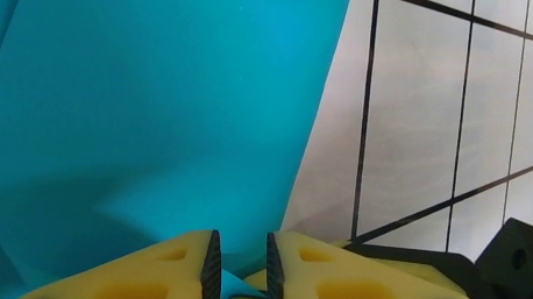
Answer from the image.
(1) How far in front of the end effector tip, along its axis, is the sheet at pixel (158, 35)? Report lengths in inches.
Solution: 1.3
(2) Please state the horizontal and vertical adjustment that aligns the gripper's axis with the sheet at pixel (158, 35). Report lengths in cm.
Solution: 2.0 left, 3.4 up
